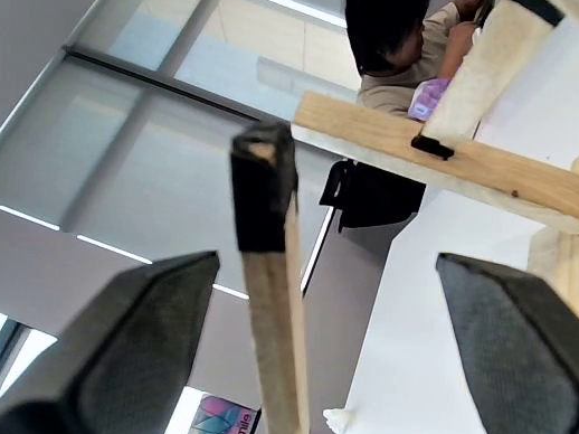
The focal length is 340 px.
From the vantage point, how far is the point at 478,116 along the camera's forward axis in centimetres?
19.5

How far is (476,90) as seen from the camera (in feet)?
0.59

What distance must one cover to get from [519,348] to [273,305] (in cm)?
5.3

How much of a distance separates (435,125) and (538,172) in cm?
7.4

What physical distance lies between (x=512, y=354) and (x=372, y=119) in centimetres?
21.8

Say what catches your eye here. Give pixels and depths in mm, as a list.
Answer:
- leg (273, 333): 87 mm

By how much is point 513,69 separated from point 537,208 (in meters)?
0.09

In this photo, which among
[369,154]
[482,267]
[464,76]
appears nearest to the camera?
[482,267]

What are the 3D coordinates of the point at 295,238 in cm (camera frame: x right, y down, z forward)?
(0.2, 0.6, 9.0)

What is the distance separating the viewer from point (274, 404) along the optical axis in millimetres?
98

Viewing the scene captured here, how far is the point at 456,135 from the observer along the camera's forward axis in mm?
213

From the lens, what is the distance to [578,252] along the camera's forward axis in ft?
0.65

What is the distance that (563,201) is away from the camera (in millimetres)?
201

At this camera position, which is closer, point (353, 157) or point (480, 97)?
point (480, 97)

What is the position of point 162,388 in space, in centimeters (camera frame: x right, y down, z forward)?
(-2.6, 3.5, 6.8)

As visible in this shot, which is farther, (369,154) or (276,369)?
(369,154)

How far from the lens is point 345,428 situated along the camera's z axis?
0.67 metres

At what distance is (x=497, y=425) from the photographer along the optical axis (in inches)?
2.49
